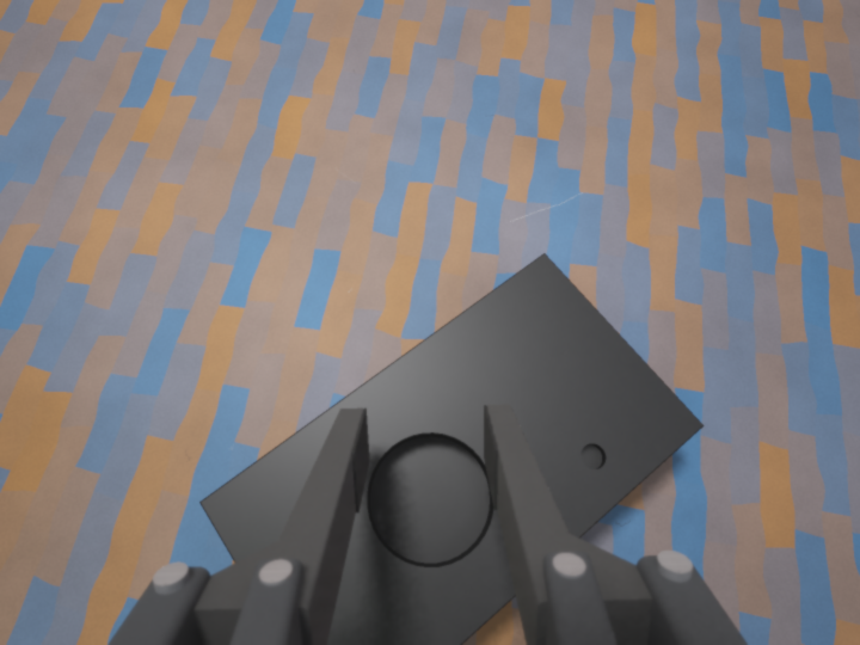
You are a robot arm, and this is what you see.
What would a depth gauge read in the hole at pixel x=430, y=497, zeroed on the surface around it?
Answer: around 1 cm
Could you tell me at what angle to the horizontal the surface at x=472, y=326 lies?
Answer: around 0 deg
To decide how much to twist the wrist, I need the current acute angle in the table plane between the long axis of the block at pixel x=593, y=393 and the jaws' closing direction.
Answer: around 36 deg
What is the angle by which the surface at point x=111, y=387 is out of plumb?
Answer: around 90 deg
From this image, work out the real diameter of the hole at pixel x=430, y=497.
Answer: around 4 cm
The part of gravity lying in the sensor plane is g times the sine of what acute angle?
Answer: around 19 deg
